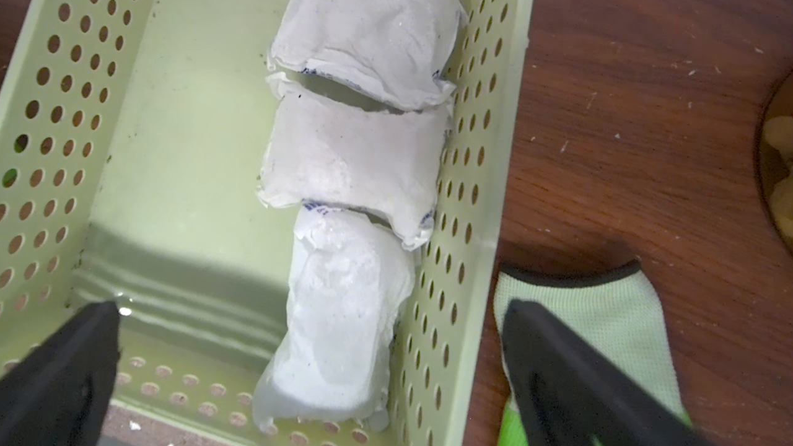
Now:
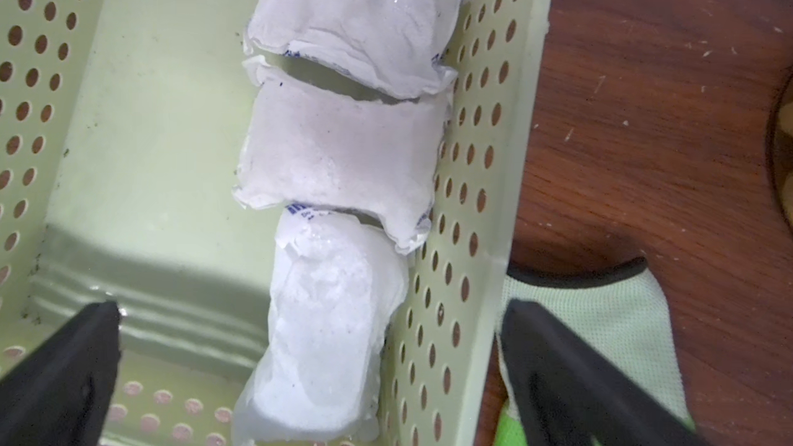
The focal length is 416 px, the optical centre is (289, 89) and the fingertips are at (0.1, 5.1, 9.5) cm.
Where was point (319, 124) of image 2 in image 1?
[333, 130]
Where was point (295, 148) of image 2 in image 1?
[311, 151]
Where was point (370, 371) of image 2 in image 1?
[380, 359]
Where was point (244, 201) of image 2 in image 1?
[266, 200]
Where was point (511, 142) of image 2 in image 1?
[498, 141]
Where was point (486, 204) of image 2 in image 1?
[478, 197]
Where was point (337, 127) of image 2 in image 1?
[349, 133]
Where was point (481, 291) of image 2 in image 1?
[474, 271]
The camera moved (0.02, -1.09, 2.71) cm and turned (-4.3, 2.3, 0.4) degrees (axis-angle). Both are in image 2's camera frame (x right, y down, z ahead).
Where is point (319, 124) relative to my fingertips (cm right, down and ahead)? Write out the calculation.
Same point in image 1: (333, 130)
Lens distortion: small
Without the rotation = (333, 130) rotated by (4.3, -2.3, -0.4) degrees = (316, 98)
Shift in y = 98 - 124 = -26 px
Pixels from centre = 98 - 89 = 9 px
Depth = (focal length * move down - pixels from centre * move ahead) / shift = (416 * (-1.09) - 9 * 2.71) / (-26) = (-453.44 - 24.39) / (-26) = -477.83 / (-26) = 18.4 cm
Right of the camera = (x - centre x) * depth / focal length = (319 - 289) * 18.4 / 416 = 1.3 cm
Down from the camera = (y - centre y) * depth / focal length = (124 - 89) * 18.4 / 416 = 1.5 cm
From the fingertips = (right, down, depth) - fingertips = (1.3, 1.5, 18.4) - (0.1, 5.1, 9.5) = (1.2, -3.6, 8.9) cm
If I closed now, would that point be between the fingertips? no
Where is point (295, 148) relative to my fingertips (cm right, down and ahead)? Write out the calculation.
Same point in image 1: (311, 151)
Lens distortion: small
Without the rotation = (311, 151) rotated by (4.3, -2.3, -0.4) degrees = (294, 119)
Shift in y = 119 - 148 = -29 px
Pixels from centre = 119 - 89 = 30 px
Depth = (focal length * move down - pixels from centre * move ahead) / shift = (416 * (-1.09) - 30 * 2.71) / (-29) = (-453.44 - 81.3) / (-29) = -534.74 / (-29) = 18.4 cm
Right of the camera = (x - centre x) * depth / focal length = (295 - 289) * 18.4 / 416 = 0.3 cm
Down from the camera = (y - centre y) * depth / focal length = (148 - 89) * 18.4 / 416 = 2.6 cm
From the fingertips = (right, down, depth) - fingertips = (0.3, 2.6, 18.4) - (0.1, 5.1, 9.5) = (0.2, -2.5, 8.9) cm
If I closed now, would that point be between the fingertips? no
